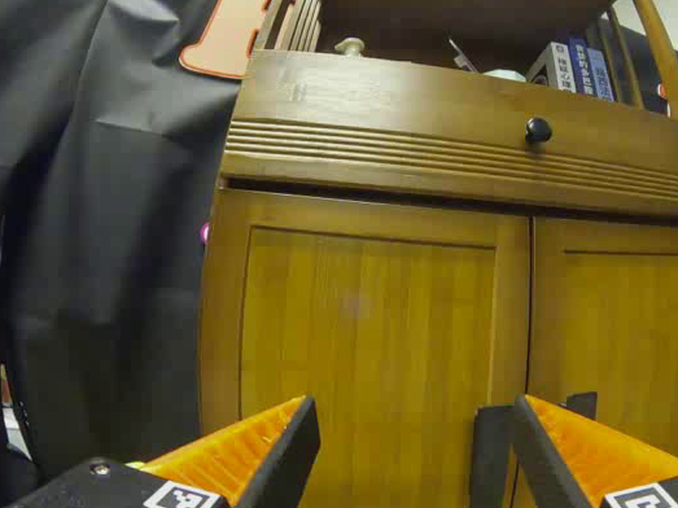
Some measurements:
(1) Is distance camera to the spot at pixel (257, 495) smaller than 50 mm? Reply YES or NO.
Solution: NO
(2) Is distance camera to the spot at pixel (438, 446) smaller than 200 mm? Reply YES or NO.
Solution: NO
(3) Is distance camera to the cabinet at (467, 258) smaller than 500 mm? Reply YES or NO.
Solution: YES
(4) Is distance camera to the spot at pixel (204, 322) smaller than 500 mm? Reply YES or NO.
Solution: YES
